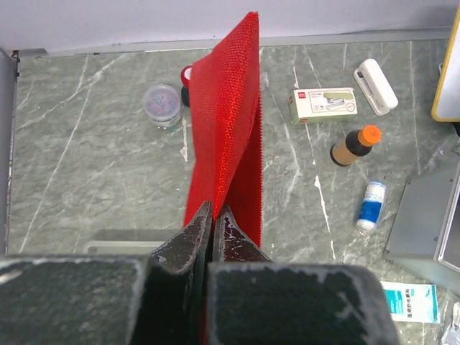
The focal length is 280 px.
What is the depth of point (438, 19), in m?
0.594
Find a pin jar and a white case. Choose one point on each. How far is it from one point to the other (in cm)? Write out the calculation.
Pin jar: pixel (162, 104), depth ~ 45.0 cm
White case: pixel (375, 76), depth ~ 51.6 cm
Offset in the image plane ~ 38.5 cm
Depth offset = 51.6 - 45.0 = 6.6 cm
Straight-line distance = sqrt(offset in the image plane**2 + depth offset**2) = sqrt(38.5**2 + 6.6**2) = 39.1 cm
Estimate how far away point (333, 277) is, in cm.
3.4
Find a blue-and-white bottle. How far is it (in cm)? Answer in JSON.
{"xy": [371, 205], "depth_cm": 46.2}
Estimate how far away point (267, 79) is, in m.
0.539
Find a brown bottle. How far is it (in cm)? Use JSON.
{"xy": [353, 146], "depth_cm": 44.2}
